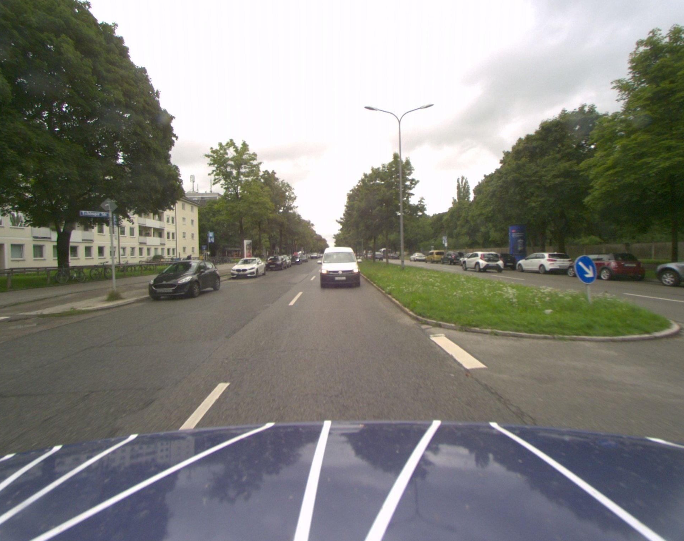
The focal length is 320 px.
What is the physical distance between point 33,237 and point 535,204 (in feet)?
143

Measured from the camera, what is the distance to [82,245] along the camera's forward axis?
35.8 m

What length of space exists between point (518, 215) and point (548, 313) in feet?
78.4

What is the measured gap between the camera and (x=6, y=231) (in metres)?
27.0

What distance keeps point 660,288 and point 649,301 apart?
5.27m

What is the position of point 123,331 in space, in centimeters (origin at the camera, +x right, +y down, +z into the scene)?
(-519, 143, 747)

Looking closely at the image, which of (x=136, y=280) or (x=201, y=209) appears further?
(x=201, y=209)

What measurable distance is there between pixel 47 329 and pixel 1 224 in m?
29.6

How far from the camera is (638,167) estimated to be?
52.2 ft

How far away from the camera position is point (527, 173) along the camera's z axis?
2342 cm

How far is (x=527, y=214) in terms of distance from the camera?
27405 millimetres

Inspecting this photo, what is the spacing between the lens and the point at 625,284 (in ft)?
50.2

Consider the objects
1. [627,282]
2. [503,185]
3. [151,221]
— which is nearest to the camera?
[627,282]

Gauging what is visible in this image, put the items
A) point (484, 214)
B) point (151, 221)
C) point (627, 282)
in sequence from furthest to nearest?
point (151, 221), point (484, 214), point (627, 282)

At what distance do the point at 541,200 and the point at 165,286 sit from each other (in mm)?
23442

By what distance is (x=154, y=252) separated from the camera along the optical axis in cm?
5138

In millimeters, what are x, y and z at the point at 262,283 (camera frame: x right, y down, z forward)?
(-4536, 749, 18038)

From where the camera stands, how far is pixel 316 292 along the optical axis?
44.1ft

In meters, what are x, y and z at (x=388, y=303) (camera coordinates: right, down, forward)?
(1.41, 1.01, 10.18)

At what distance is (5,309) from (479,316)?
14269mm

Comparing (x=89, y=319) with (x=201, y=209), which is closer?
(x=89, y=319)

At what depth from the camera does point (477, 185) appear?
79.4 metres

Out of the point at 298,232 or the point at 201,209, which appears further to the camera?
the point at 201,209
